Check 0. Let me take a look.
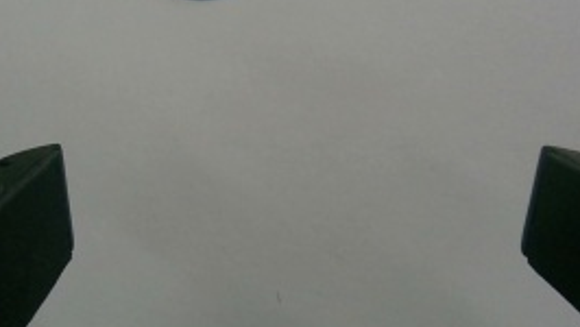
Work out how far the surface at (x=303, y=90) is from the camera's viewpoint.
230 mm.
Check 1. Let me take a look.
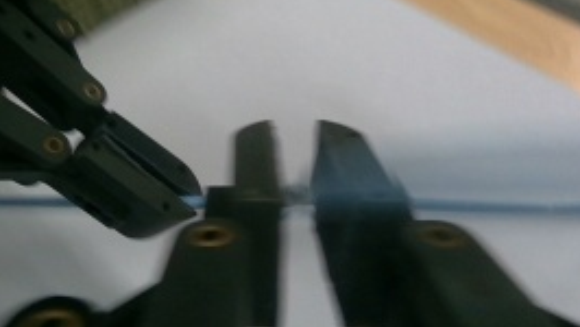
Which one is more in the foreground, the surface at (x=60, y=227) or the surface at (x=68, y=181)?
The surface at (x=68, y=181).
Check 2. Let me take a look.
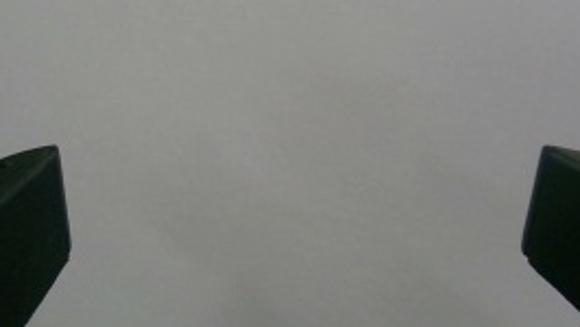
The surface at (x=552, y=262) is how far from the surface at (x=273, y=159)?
140 mm.
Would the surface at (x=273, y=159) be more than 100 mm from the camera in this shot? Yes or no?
Yes.
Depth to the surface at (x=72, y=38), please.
273 mm.
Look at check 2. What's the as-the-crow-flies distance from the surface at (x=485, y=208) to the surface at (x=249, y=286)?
102 mm.
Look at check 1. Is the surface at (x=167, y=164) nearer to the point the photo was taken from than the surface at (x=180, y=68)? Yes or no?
Yes.
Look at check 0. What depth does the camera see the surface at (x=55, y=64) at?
237 mm.
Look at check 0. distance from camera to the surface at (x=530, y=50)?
245 mm.
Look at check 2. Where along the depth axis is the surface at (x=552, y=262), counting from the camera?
95 mm.
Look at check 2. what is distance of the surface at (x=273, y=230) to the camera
203 mm.
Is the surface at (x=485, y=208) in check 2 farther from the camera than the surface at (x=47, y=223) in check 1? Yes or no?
No.
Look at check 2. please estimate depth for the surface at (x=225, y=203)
211 mm.
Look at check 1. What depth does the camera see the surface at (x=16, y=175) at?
120 mm.
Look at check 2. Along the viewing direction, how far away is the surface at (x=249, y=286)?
192 mm.
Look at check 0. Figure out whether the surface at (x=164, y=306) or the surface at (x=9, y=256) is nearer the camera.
The surface at (x=9, y=256).
